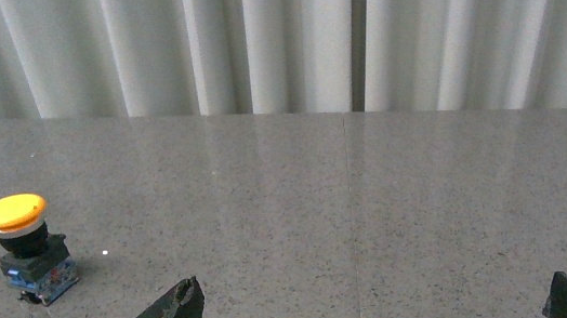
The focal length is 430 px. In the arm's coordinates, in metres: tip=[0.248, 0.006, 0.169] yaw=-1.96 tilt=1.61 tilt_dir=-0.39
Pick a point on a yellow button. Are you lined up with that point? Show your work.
Yellow button: pixel (11, 213)
Where the gripper would land if it went straight down: below the image
Error right in the image ≈ -0.233 m
Error up in the image ≈ 0.177 m
Image right, in the arm's axes = (cos(yaw), sin(yaw)) = (cos(-1.96), sin(-1.96)) = (-0.379, -0.925)
Image up, in the arm's axes = (-sin(yaw), cos(yaw)) = (0.925, -0.379)
Move = error right * image right + error up * image up = -0.233 * (-0.379, -0.925) + 0.177 * (0.925, -0.379) = (0.252, 0.148) m
New position = tip + move = (0.248, 0.006) + (0.252, 0.148) = (0.500, 0.154) m
Length of the move = sqrt(0.252^2 + 0.148^2) = 0.292 m
Lined up (within 0.02 m)? 0.292 >= 0.02, so no
